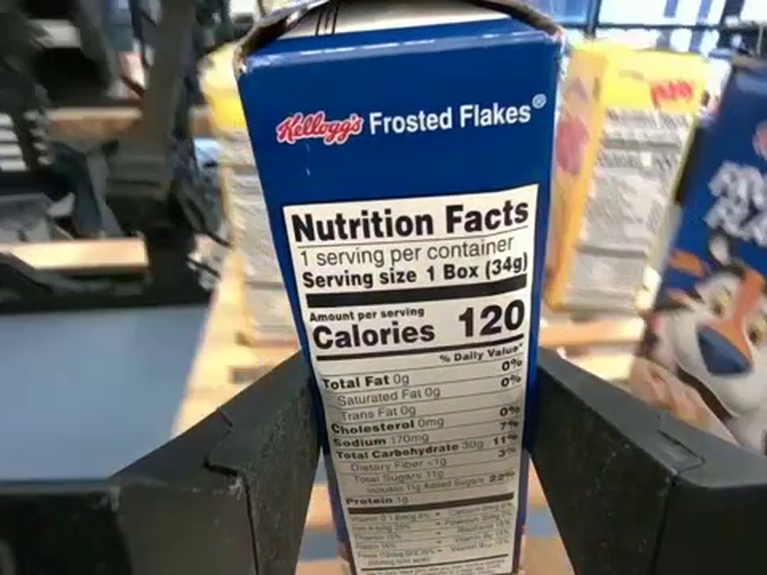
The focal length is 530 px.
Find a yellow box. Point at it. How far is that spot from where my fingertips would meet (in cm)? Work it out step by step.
Where the fingertips would meet: pixel (433, 375), depth ≈ 10.9 cm
Yellow box: pixel (631, 88), depth ≈ 20.9 cm
Ahead = object depth - fingertip depth = 20.9 - 10.9 = 10.0 cm
Right of the fingertips ≈ 9.0 cm
Down from the fingertips ≈ -9.8 cm
Distance = √(ahead² + right² + down²) = √(10.0² + 9.0² + (-9.8)²) = 16.6 cm
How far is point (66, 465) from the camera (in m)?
0.384
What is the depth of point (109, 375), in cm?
47.5
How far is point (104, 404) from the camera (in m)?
0.443
